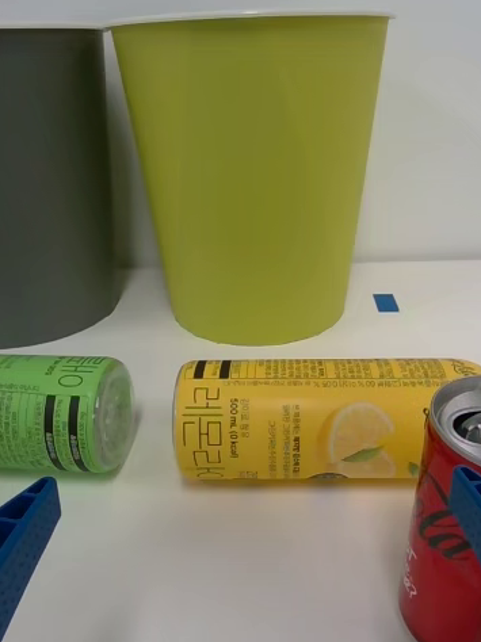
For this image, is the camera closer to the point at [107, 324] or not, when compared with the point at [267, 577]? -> No.
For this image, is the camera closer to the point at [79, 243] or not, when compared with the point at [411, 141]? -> Yes.
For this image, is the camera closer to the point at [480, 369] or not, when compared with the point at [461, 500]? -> No.
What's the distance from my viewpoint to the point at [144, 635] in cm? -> 21.6 centimeters.
